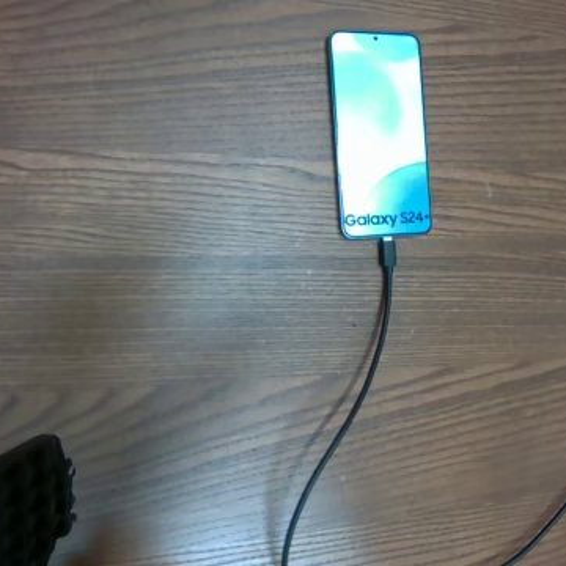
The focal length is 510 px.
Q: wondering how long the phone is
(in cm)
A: 16 cm.
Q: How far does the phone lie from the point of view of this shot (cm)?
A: 39 cm.
